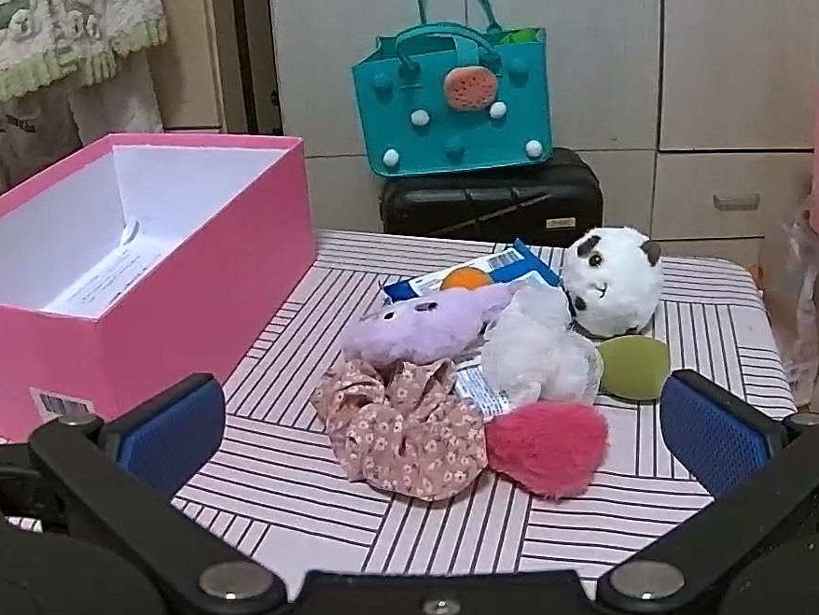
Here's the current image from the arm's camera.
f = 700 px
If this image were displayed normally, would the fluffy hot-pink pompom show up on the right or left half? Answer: Right.
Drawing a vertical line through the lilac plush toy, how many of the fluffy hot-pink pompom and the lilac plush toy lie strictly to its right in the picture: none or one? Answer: One.
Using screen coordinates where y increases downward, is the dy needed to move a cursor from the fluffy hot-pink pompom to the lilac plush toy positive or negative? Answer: Negative.
